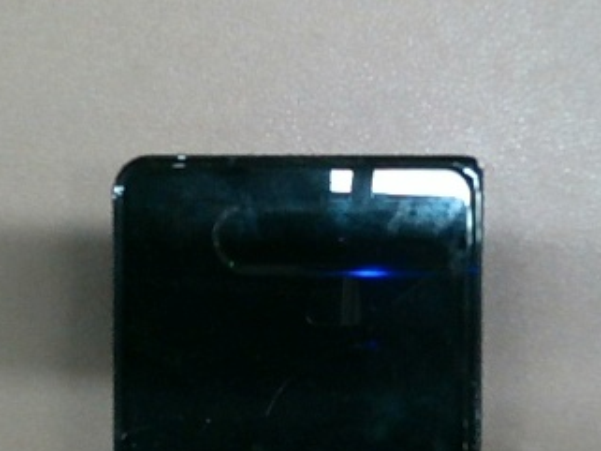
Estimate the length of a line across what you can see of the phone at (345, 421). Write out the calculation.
True span ≈ 7.0 cm
Edges: (117, 420), (478, 422)
Span in the image = sqrt((478 - 117)^2 + (422 - 420)^2) = 361 px
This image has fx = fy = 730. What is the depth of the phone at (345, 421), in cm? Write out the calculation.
Distance from the camera = focal length * true span / span in the image = 730 * 7.0 / 361 = 14.2 cm
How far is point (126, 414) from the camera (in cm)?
13.9
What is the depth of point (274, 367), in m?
0.138
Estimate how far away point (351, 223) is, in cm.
13.7
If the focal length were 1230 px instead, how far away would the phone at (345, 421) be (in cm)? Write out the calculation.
Distance from the camera = focal length * true span / span in the image = 1230 * 7.0 / 361 = 23.9 cm
